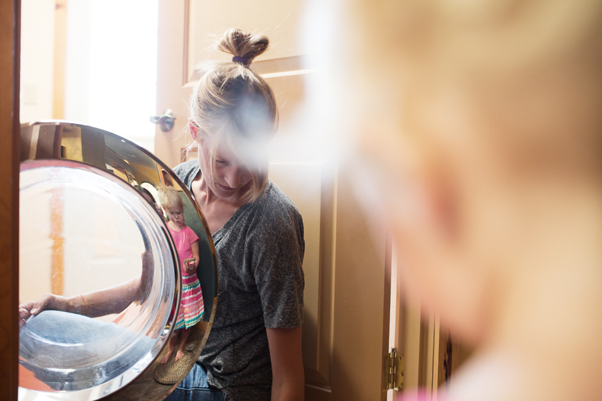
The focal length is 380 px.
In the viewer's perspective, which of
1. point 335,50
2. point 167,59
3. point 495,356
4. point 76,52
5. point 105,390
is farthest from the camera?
point 76,52

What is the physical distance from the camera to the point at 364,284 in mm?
967

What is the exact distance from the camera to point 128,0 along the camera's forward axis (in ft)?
8.27

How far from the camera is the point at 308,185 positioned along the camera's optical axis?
101 centimetres

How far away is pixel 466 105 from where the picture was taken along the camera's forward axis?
0.77m

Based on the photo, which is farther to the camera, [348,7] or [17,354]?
[348,7]

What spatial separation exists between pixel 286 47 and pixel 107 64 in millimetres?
2012

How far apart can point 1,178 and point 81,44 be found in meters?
2.10

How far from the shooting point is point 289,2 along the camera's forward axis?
3.30ft

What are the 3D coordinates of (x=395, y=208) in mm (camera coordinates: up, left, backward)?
(-20, -225, -911)

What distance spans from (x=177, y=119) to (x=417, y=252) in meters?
0.87

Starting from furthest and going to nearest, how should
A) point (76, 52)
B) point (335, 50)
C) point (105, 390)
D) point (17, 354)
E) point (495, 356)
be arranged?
point (76, 52), point (335, 50), point (495, 356), point (105, 390), point (17, 354)

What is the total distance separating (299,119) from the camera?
1012 mm

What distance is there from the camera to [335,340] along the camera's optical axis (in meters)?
1.00

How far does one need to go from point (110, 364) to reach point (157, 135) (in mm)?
878

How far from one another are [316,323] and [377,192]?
1.26 feet

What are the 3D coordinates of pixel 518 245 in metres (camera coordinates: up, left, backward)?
(-0.09, -0.41, -0.72)

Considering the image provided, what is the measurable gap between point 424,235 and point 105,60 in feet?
8.19

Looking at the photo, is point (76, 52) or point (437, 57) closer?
point (437, 57)

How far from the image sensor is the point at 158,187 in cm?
56

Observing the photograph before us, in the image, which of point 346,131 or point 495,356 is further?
point 346,131

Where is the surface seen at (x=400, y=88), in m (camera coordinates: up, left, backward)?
(0.26, -0.23, -0.87)

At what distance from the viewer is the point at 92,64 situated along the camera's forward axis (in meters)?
2.45
